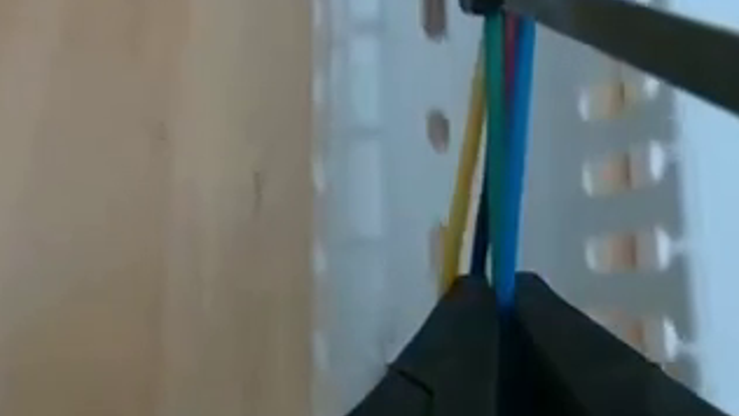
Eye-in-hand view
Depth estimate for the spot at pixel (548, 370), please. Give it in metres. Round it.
0.08m
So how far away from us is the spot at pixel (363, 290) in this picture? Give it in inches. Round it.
5in
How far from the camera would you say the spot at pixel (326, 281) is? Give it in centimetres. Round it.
14cm
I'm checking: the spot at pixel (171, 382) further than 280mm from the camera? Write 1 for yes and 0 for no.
0
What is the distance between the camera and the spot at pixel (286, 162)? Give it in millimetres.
138mm
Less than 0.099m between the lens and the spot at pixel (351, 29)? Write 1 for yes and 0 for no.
0
